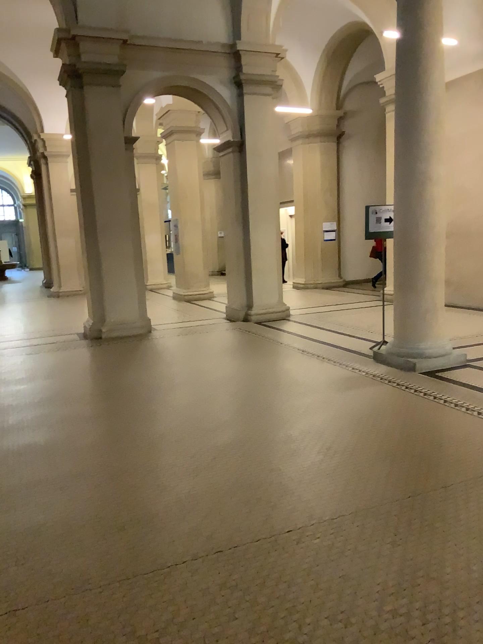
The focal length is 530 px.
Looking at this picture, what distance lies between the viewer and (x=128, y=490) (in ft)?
10.8

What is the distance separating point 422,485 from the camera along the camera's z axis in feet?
10.4

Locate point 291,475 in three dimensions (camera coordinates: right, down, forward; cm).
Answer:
(33, 102, 339)

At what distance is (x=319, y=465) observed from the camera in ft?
11.5

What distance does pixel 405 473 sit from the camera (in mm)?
3354

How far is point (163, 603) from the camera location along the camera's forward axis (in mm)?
2262

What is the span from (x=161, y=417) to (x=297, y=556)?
7.33 feet

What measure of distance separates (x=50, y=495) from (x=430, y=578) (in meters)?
2.22

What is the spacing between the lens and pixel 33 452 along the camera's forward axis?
395cm

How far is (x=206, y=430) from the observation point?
424 centimetres

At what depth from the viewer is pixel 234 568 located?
8.13 ft

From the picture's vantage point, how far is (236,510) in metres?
2.99

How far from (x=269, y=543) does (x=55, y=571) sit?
103 centimetres

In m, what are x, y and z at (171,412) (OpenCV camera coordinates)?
(-0.61, 0.85, 4.67)

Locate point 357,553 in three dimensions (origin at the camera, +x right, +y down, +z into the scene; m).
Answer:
(0.56, 1.14, 2.55)
